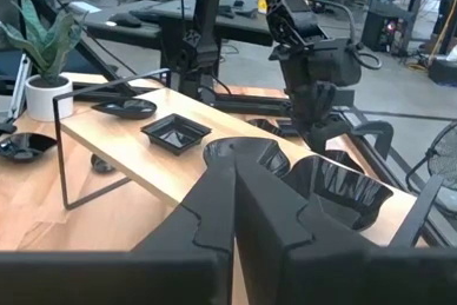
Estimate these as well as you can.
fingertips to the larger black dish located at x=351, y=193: 14 centimeters to the right, 15 centimeters down and 22 centimeters forward
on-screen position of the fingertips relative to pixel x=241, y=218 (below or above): above
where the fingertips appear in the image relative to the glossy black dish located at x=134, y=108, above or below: below
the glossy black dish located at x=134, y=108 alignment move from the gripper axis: 10 centimeters to the left and 13 centimeters down
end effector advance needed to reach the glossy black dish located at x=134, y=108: 38 centimeters
